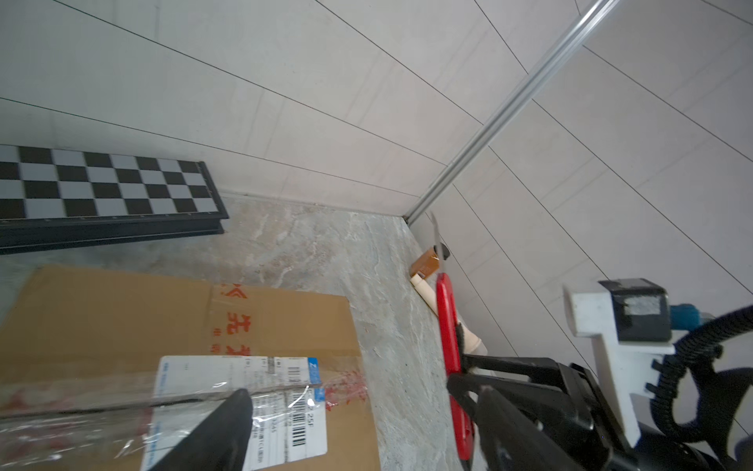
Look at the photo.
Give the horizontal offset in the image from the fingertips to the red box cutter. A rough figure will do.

right by 7cm

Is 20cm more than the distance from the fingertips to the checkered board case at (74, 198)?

no

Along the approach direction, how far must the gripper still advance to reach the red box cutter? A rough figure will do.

about 12cm

